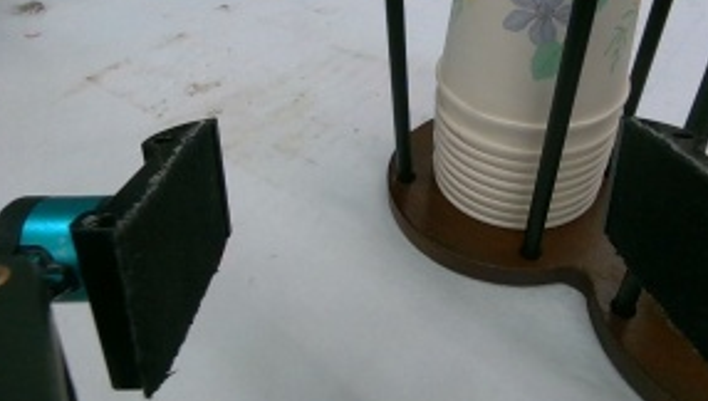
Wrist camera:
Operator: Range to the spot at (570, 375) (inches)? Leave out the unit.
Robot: 7
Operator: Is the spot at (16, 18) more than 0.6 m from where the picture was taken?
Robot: nope
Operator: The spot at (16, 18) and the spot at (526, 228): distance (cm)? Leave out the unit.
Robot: 42
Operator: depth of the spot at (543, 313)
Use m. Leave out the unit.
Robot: 0.20
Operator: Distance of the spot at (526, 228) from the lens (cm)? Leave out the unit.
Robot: 20
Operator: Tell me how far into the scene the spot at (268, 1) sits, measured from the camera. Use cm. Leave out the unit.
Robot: 42
